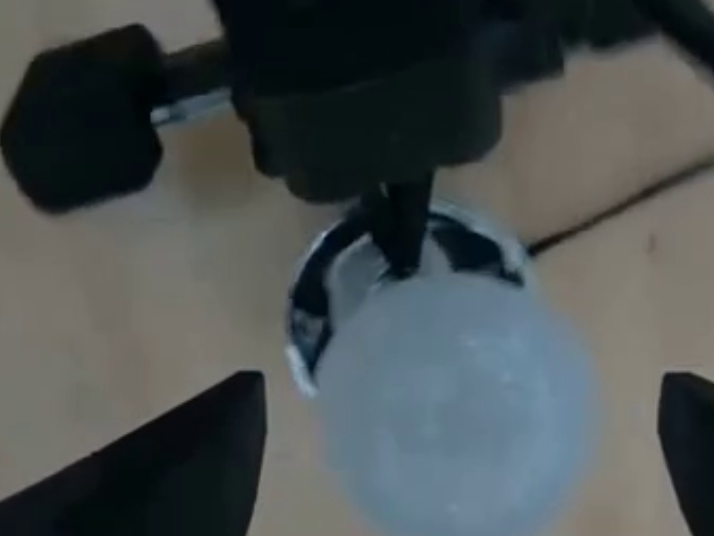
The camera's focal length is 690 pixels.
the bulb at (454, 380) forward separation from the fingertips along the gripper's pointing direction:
0.8 in.
